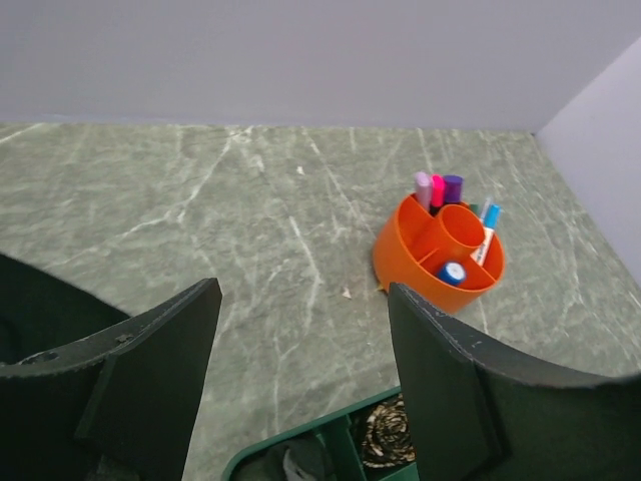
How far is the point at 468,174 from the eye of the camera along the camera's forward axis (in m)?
0.715

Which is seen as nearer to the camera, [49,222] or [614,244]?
[49,222]

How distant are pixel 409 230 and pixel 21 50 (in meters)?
0.479

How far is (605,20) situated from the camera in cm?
64.7

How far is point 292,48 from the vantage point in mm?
508

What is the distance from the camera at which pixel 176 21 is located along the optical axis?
431 millimetres

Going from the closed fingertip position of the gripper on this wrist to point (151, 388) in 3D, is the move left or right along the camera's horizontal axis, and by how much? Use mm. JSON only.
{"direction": "left", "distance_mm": 33}

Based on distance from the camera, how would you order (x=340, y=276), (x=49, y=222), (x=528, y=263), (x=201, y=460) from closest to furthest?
(x=201, y=460) < (x=49, y=222) < (x=340, y=276) < (x=528, y=263)

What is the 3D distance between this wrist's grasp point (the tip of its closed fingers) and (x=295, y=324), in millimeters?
315

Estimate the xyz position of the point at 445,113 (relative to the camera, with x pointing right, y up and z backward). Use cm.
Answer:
(23.5, 24.2, -73.0)

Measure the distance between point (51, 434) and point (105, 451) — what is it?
0.016 m

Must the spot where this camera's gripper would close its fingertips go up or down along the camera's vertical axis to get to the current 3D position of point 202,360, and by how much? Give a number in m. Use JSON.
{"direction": "down", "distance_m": 0.021}

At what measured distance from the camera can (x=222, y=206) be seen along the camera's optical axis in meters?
0.501

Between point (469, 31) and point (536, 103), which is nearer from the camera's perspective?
point (469, 31)

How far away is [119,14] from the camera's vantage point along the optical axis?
0.407 metres

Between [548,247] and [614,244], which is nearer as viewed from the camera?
[548,247]

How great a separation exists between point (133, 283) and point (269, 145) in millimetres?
280

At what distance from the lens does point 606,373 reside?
1.913 ft

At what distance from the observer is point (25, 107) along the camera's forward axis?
1.500ft

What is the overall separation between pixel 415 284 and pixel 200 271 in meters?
0.244

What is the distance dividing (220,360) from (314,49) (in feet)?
1.337

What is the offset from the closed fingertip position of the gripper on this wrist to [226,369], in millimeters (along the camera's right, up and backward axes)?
(-89, -112, -254)

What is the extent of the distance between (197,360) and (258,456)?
0.220m

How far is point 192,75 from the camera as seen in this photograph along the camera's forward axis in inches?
19.51

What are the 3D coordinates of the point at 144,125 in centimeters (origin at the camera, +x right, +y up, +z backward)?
(-23.4, 15.7, -52.2)

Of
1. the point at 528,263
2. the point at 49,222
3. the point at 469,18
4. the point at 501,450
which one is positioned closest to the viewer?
the point at 501,450

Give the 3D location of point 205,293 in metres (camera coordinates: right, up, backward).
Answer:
(-0.038, -0.017, -0.131)
